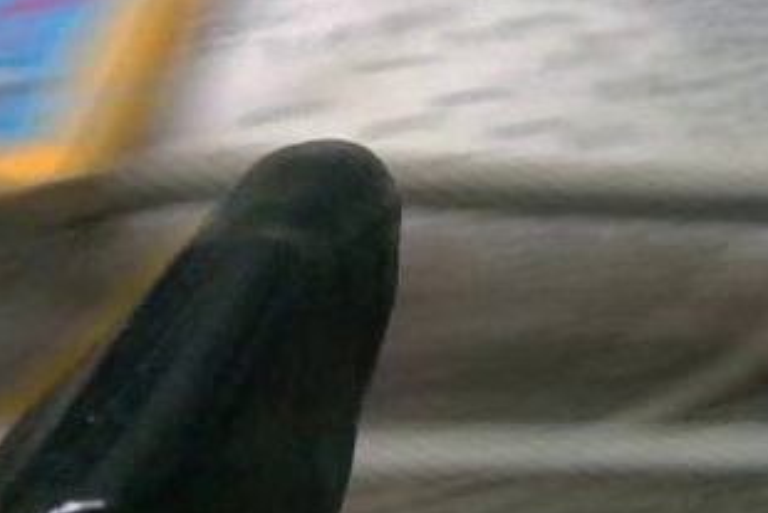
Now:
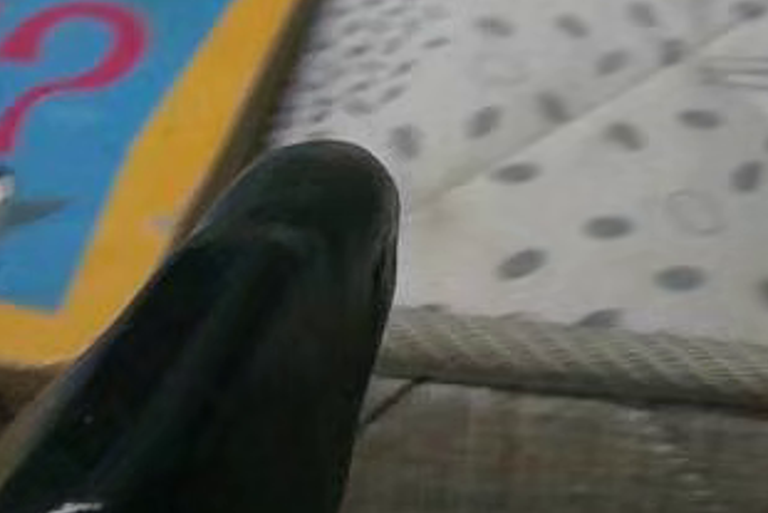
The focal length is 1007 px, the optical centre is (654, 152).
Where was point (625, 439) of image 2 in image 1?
[498, 243]
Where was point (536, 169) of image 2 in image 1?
[413, 61]
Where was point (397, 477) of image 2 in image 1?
hidden
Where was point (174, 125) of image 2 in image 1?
[121, 33]
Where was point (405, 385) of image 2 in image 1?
hidden
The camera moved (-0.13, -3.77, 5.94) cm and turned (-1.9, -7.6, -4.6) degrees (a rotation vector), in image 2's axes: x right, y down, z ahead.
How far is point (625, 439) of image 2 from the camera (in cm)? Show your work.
In image 1: (498, 243)
Lens distortion: small
With the camera's turn undone = (498, 243) rotated by (1.9, 7.6, 4.6) degrees = (628, 201)
Disparity in y = 201 - 439 = -238 px
Pixels from centre = 201 - 152 = 49 px
Depth = (focal length * move down - pixels from centre * move ahead) / disparity = (1007 * (-3.77) - 49 * 5.94) / (-238) = (-3796.39 - 291.06) / (-238) = -4087.45 / (-238) = 17.2 cm
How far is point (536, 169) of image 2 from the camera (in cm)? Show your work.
In image 1: (413, 61)
Lens distortion: small
With the camera's turn undone = (413, 61) rotated by (1.9, 7.6, 4.6) degrees = (559, 16)
Disparity in y = 16 - 169 = -153 px
Pixels from centre = 16 - 152 = -136 px
Depth = (focal length * move down - pixels from centre * move ahead) / disparity = (1007 * (-3.77) - (-136) * 5.94) / (-153) = (-3796.39 - (-807.84)) / (-153) = -2988.55 / (-153) = 19.5 cm
